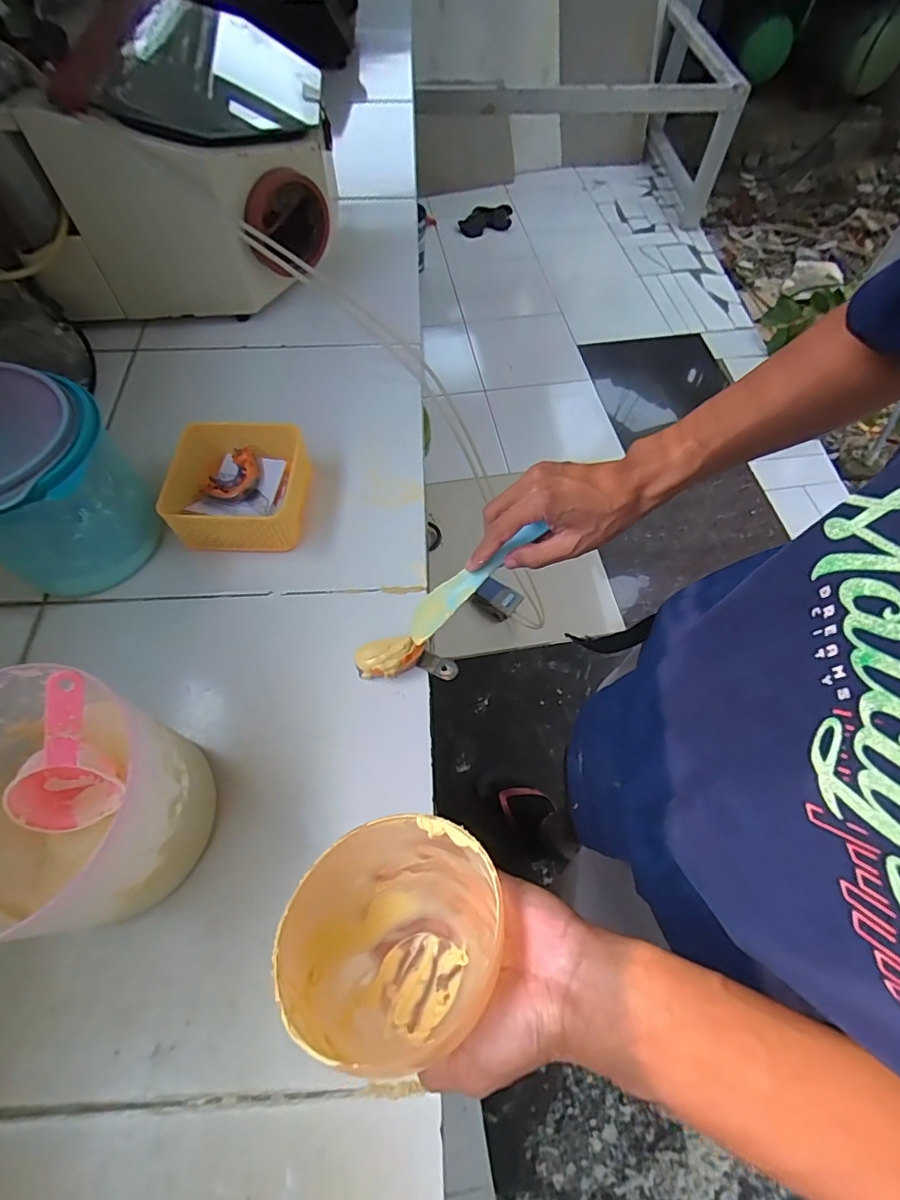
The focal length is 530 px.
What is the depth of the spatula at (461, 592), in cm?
46.4
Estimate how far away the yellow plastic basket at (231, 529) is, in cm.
58.4
